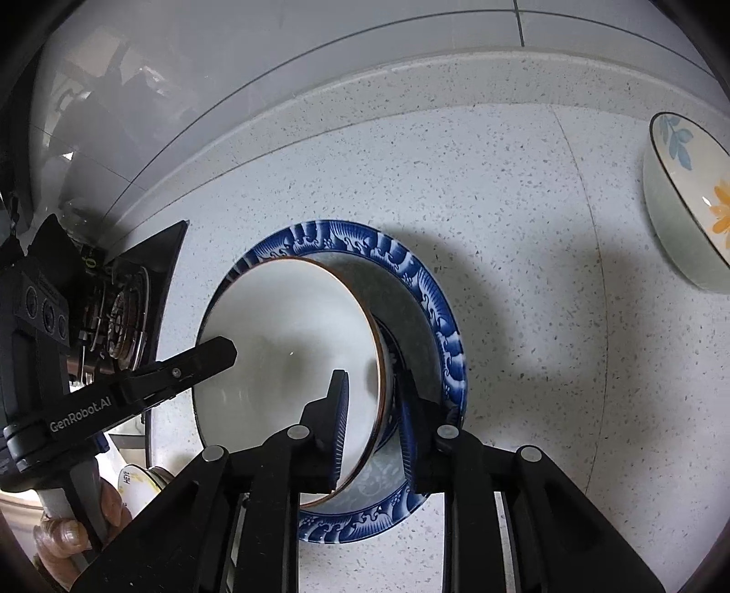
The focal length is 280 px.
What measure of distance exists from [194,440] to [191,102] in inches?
12.90

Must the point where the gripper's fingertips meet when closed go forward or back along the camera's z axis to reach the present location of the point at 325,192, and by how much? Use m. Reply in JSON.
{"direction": "forward", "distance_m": 0.071}

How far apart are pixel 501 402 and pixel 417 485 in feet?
0.25

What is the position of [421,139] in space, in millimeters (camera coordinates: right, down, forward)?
(41, -125, 179)

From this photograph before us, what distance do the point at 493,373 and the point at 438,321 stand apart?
5.0 centimetres

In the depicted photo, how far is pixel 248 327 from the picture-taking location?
146 millimetres

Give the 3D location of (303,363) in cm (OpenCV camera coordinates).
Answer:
(-3.4, 3.0, 14.8)

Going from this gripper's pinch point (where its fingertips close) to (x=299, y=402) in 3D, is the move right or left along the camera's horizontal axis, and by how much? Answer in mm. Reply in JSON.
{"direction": "left", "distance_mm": 39}

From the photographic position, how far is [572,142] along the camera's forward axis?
0.13 metres

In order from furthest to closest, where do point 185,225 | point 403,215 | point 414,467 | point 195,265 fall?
point 185,225, point 195,265, point 403,215, point 414,467

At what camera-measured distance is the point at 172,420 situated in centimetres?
21.6

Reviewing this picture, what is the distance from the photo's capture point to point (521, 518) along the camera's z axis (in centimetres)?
4.6

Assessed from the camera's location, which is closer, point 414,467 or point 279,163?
point 414,467

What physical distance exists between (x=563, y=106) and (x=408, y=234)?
17.5 cm

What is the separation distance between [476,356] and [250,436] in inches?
5.19

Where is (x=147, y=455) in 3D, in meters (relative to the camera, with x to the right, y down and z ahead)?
(-0.263, 0.177, 0.223)

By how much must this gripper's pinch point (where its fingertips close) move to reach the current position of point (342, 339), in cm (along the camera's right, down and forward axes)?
(-1.3, -2.1, 1.0)

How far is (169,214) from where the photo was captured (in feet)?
1.15

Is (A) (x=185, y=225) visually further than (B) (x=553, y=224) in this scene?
Yes

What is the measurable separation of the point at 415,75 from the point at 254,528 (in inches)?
10.09

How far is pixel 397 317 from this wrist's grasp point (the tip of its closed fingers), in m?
0.04

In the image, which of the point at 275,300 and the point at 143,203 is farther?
the point at 143,203

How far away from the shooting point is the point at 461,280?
14.3cm

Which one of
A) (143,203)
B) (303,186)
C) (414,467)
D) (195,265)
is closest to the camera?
(414,467)

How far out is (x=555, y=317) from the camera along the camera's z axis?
11.7 cm

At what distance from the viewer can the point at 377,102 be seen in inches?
7.35

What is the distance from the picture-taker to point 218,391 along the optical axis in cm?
14.1
